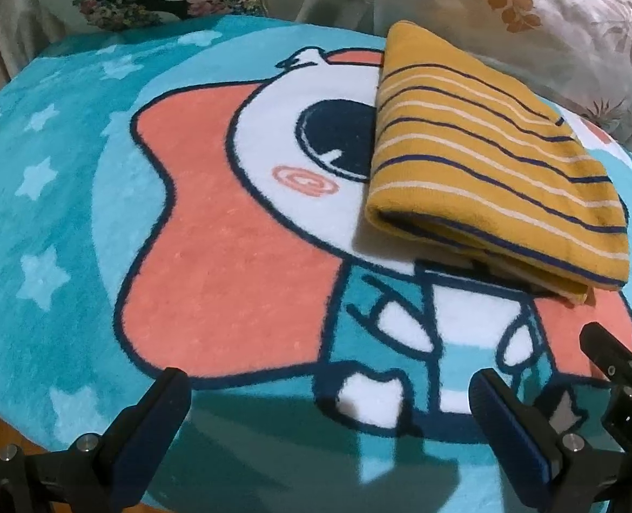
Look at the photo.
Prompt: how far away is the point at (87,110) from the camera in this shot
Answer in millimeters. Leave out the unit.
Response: 270

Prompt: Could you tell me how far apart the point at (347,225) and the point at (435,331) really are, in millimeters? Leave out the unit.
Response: 90

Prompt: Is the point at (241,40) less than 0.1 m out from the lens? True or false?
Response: false

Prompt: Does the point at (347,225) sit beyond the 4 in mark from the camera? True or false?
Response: true

